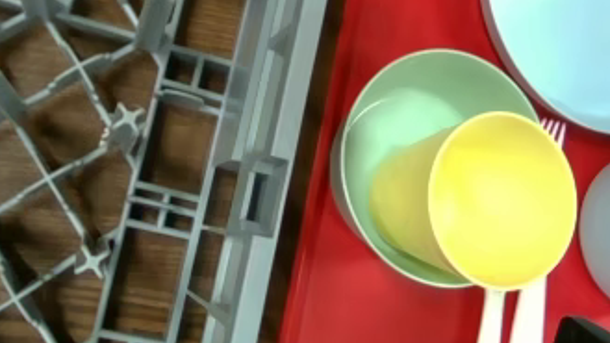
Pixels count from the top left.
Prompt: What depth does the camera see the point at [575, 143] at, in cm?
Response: The camera is 39.4 cm from the point at [575, 143].

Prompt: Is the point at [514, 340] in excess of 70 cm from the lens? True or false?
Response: false

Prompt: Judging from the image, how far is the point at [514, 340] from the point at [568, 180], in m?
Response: Somewhere around 0.123 m.

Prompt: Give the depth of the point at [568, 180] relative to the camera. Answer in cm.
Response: That's 28.0 cm.

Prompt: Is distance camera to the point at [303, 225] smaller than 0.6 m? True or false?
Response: true

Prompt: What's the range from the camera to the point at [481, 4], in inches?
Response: It's 14.6 in away.

